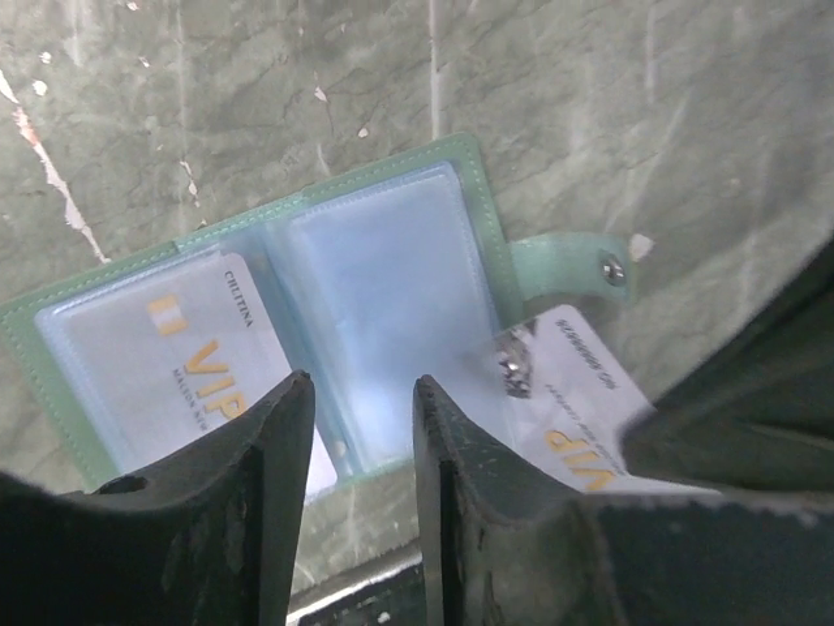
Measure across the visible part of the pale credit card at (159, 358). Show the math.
Physical size ≈ 6.3 cm
Edges: (77, 395), (266, 312)
Size in the image = sqrt((266 - 77)^2 + (395 - 312)^2) = 206 px
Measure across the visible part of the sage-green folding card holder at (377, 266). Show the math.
Physical size ≈ 19.6 cm
Edges: (62, 435), (591, 233)
Size in the image = sqrt((591 - 62)^2 + (435 - 233)^2) = 566 px
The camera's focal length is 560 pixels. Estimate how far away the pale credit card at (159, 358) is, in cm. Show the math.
Depth = focal length * physical size / size in the image = 560 * 6.3 / 206 = 17.1 cm
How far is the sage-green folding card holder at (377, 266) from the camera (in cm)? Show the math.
Depth = focal length * physical size / size in the image = 560 * 19.6 / 566 = 19.4 cm
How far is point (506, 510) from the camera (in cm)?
6.3
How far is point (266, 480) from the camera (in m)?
0.097
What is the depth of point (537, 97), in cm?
18.7
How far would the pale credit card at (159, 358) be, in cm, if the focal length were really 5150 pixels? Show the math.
Depth = focal length * physical size / size in the image = 5150 * 6.3 / 206 = 157.5 cm
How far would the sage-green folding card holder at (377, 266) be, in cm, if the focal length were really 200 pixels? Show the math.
Depth = focal length * physical size / size in the image = 200 * 19.6 / 566 = 6.9 cm
